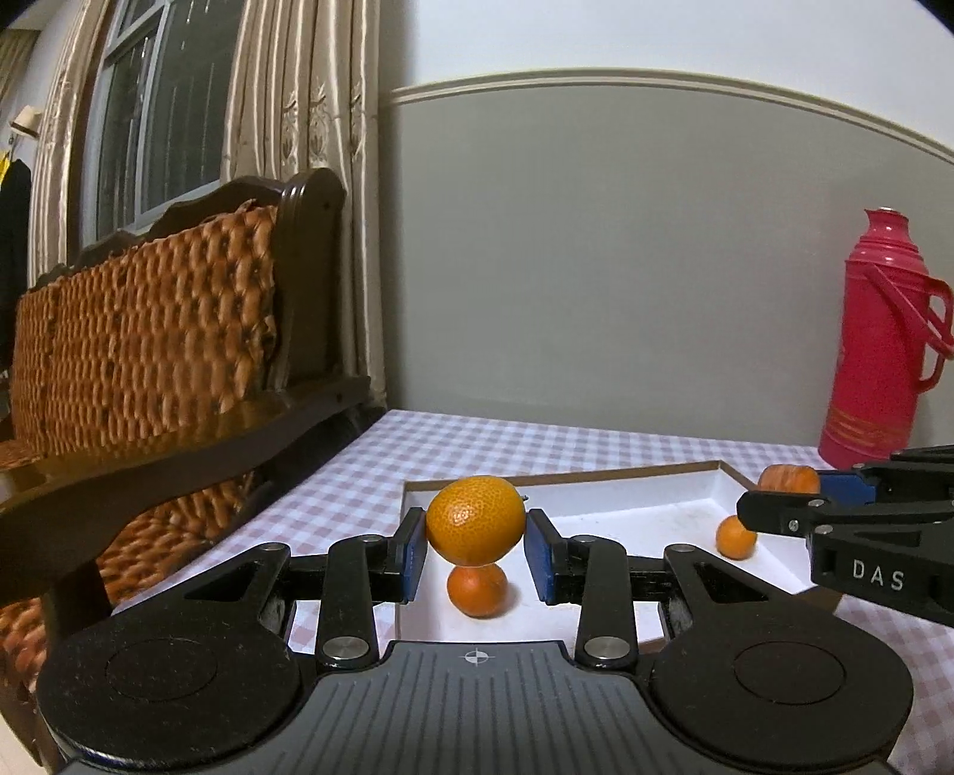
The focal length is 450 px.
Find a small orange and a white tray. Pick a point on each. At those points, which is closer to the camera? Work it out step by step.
Small orange: pixel (475, 517), depth ≈ 13.9 cm
White tray: pixel (647, 510), depth ≈ 41.7 cm
Compare the depths: 13.9 < 41.7
Closer: small orange
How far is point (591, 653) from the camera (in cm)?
6.0
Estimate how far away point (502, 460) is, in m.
0.544
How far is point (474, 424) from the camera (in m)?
0.665
